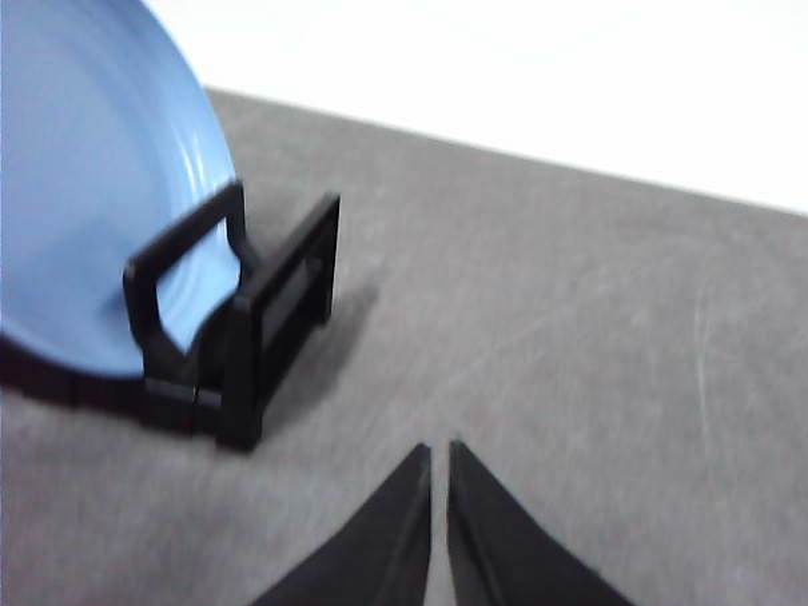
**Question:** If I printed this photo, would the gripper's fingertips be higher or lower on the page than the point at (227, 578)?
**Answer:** The gripper's fingertips are higher in the photo.

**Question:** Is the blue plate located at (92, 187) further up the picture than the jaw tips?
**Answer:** Yes.

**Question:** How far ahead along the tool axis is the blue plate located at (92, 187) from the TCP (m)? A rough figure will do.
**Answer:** Measured along the approach axis, the fingertips are short of the blue plate located at (92, 187) by 0.20 m.

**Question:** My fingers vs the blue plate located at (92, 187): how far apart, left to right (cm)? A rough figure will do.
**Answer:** The TCP must translate sideways to align with the blue plate located at (92, 187), by 17 cm left.

